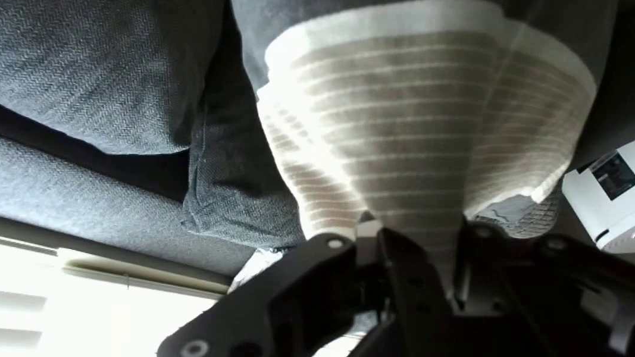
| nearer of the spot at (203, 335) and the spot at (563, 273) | spot at (203, 335) |
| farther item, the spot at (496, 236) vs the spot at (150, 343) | spot at (150, 343) |
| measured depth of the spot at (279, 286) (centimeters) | 10.3 |
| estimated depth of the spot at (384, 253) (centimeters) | 11.6 |
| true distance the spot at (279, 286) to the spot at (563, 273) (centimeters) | 7.2 |
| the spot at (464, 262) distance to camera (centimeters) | 12.2 |
